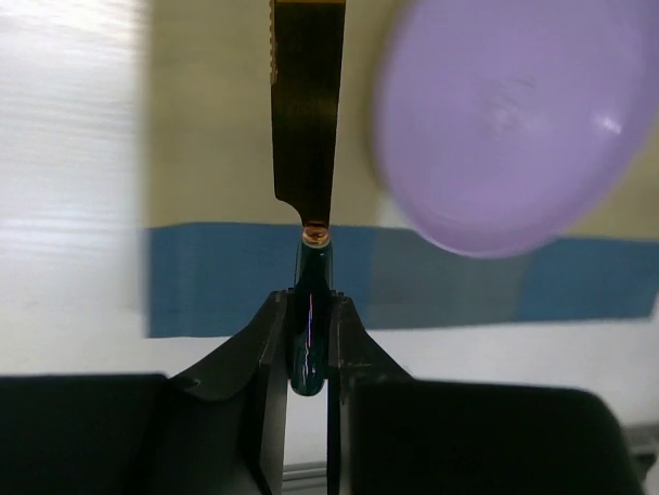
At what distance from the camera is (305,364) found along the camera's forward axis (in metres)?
0.134

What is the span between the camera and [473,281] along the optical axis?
0.336 meters

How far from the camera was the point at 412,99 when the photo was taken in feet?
0.822

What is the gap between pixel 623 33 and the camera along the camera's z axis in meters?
0.268

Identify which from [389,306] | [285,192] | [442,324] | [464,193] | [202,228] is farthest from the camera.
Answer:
[442,324]

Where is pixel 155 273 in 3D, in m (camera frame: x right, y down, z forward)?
(-0.101, 0.015, 0.246)

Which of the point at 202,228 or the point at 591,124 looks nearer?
the point at 202,228

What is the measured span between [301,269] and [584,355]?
431 mm

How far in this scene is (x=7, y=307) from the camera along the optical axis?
24.4cm

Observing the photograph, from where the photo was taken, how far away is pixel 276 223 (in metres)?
0.265

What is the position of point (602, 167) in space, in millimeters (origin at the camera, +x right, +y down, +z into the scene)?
(194, -57, 303)

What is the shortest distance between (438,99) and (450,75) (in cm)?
1.5

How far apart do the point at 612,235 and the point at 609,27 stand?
0.565 ft

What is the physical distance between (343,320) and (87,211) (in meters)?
0.186

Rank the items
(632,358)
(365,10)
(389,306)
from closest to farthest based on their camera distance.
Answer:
(365,10), (389,306), (632,358)

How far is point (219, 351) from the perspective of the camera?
9.3cm

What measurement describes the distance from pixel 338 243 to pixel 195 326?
107 mm

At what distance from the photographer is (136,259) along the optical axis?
0.835ft

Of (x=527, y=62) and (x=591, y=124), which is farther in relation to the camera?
(x=591, y=124)

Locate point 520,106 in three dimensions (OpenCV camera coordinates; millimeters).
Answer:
(124, -91, 277)

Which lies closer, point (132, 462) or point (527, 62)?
point (132, 462)

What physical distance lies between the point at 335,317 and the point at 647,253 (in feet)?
1.300

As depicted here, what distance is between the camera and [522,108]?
278 millimetres
